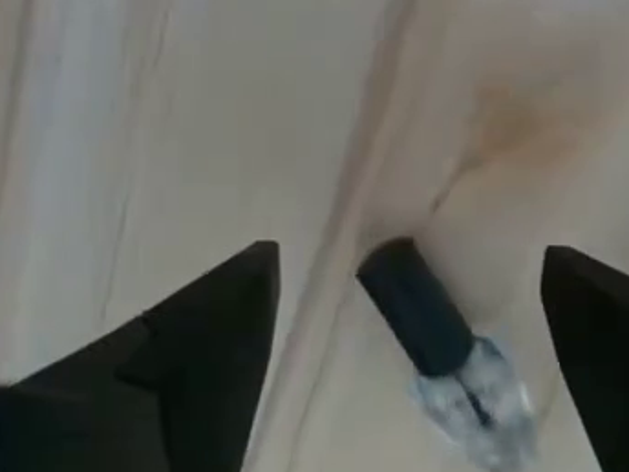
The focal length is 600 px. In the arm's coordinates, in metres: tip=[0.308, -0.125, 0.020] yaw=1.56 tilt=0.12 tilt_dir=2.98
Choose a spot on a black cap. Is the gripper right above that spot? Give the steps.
Black cap: at (401, 284)
Where the gripper would land: (395, 209)
Gap right in the image ≈ 0.001 m
Gap up in the image ≈ -0.016 m
Image right, in the arm's axes = (cos(yaw), sin(yaw)) = (cos(1.56), sin(1.56)) = (0.011, 1.000)
Image up, in the arm's axes = (-sin(yaw), cos(yaw)) = (-1.000, 0.011)
Move = gap right × image right + gap up × image up = 0.001 × (0.011, 1.000) + (-0.016) × (-1.000, 0.011) = (0.016, 0.001) m
Target = tip + move = (0.308, -0.125) + (0.016, 0.001) = (0.324, -0.124) m
Length of the move = √(0.016² + 0.001²) = 0.016 m
Lined up (within 0.02 m)? 0.016 < 0.02, so yes
